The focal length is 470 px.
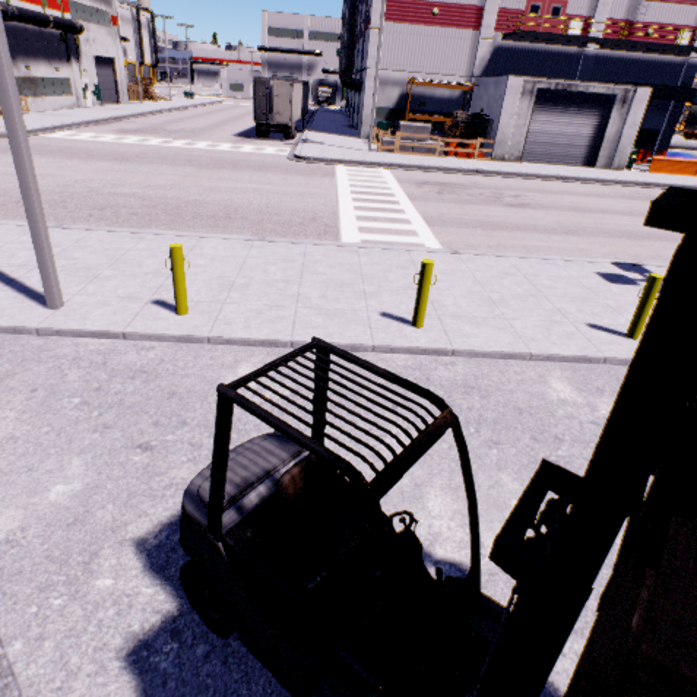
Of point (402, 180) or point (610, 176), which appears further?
point (610, 176)

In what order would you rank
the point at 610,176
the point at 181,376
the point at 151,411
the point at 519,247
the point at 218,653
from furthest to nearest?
the point at 610,176 > the point at 519,247 > the point at 181,376 > the point at 151,411 > the point at 218,653

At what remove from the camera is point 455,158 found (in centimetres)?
2958

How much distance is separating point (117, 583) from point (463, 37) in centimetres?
3959

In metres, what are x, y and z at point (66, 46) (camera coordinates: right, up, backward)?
(-25.15, 27.01, -40.10)

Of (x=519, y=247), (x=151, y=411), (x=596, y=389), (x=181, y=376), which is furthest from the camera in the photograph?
(x=519, y=247)

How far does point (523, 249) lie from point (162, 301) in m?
10.4

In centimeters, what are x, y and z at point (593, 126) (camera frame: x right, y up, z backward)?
(1573, 1428, -2946)

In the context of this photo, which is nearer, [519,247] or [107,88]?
[519,247]

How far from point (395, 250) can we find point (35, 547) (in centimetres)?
961

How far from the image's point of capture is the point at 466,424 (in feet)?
20.2

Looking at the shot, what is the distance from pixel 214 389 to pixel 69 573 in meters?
2.77

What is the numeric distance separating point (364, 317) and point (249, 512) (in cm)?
542

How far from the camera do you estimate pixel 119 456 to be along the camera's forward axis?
515cm

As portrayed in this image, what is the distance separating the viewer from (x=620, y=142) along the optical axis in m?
29.5

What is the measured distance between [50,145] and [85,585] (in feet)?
88.4

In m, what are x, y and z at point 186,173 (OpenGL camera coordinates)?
(-7.08, 7.68, -19.95)

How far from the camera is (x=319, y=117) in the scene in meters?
54.6

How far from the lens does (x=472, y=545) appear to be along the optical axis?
9.89 feet

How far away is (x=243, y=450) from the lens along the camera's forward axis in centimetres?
368

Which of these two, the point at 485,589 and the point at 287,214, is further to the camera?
the point at 287,214

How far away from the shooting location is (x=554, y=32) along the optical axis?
1306 inches

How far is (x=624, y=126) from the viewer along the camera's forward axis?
29.1 metres
